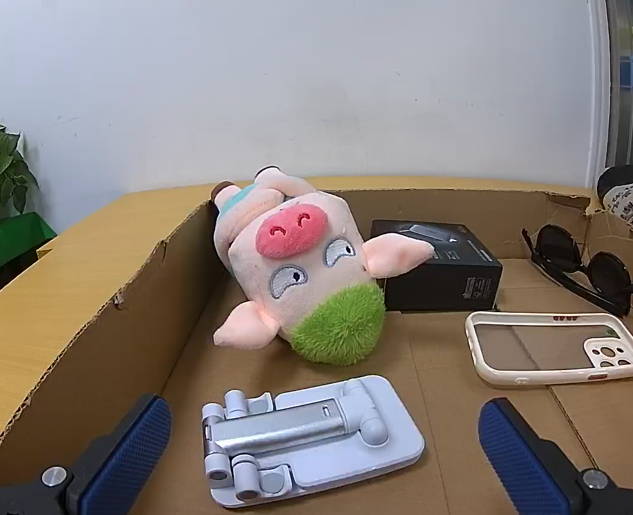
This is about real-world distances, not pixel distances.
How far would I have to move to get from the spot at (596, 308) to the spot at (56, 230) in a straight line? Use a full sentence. A string stretched from the spot at (596, 308) to the spot at (56, 230) would measure 124.9 centimeters.
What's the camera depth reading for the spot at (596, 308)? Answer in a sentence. The distance from the camera to the spot at (596, 308) comes out to 27.6 centimeters.
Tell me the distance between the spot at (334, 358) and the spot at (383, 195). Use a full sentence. Going straight from the spot at (334, 358) to the spot at (383, 195) covers 19.8 centimeters.
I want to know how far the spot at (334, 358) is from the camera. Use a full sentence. The z-distance from the camera to the spot at (334, 358) is 22.1 centimeters.
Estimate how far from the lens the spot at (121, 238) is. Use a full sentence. The range from the camera to the spot at (121, 238) is 53.1 centimeters.
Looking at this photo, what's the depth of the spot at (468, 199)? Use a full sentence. Looking through the camera, the spot at (468, 199) is about 36.4 centimeters away.
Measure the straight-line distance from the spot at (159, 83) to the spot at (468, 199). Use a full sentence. The segment joining the spot at (159, 83) and the spot at (468, 199) has a length of 78.4 centimeters.
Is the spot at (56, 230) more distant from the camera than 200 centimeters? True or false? false
